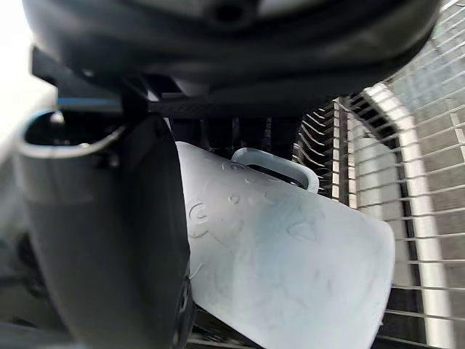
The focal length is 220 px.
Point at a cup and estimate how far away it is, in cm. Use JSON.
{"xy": [290, 262], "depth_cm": 7.5}
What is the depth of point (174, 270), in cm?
6.5
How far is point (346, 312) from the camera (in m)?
0.069
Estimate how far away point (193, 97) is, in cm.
5.8
